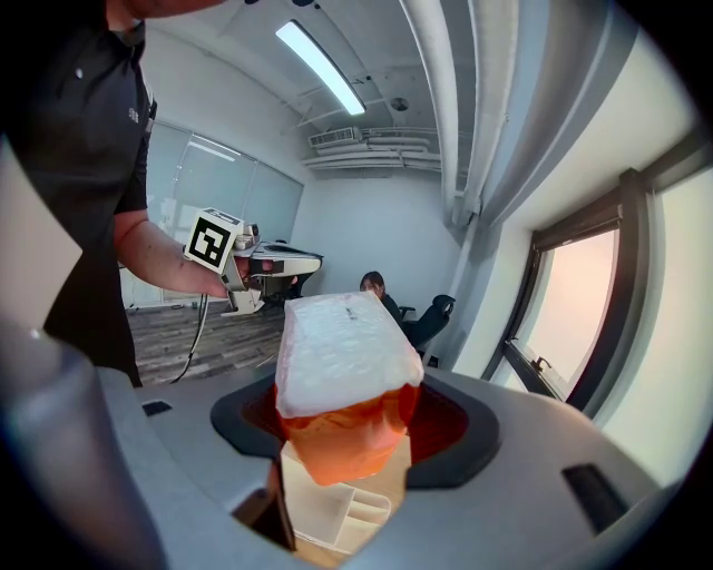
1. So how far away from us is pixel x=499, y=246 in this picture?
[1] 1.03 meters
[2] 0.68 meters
[1]
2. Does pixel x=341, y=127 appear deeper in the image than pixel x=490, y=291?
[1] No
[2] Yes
[2]
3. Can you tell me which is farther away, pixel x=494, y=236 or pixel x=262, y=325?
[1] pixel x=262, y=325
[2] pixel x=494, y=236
[1]
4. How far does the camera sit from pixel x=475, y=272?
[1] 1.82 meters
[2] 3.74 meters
[1]
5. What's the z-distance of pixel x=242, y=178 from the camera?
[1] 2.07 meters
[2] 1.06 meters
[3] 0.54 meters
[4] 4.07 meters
[1]
